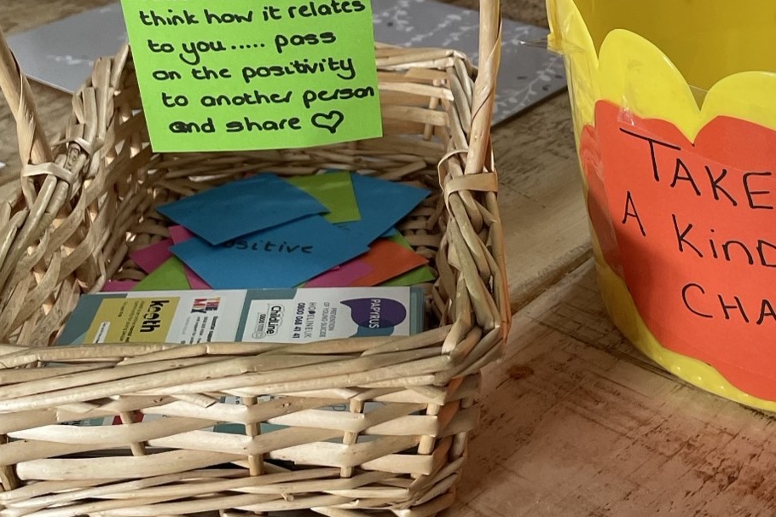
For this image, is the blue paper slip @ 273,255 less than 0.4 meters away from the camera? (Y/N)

N

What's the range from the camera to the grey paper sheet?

1.067 meters

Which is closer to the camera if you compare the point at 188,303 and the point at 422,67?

the point at 188,303

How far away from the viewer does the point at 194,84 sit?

0.722 meters

